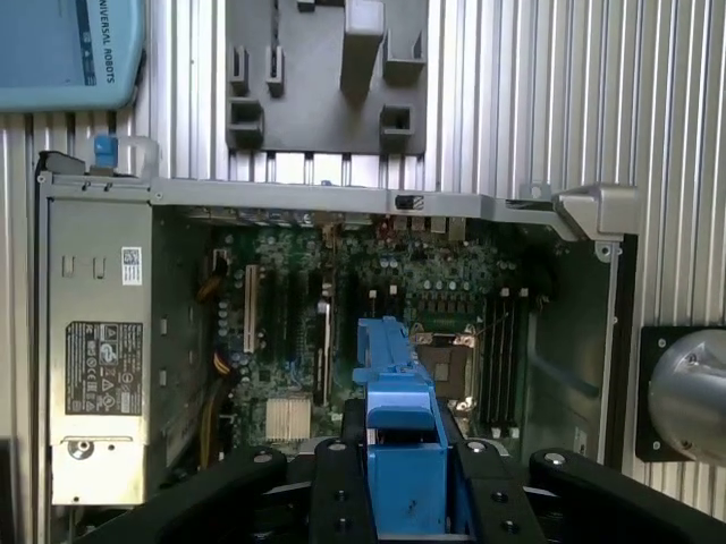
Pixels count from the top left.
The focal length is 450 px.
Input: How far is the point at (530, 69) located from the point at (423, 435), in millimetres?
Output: approx. 474 mm
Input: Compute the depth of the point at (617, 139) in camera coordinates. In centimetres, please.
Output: approx. 48.6 cm
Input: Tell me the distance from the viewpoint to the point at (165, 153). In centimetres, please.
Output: approx. 44.8 cm
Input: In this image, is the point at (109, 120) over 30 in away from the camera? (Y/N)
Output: N
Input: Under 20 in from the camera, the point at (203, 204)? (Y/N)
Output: Y
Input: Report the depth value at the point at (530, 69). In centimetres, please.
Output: approx. 47.5 cm
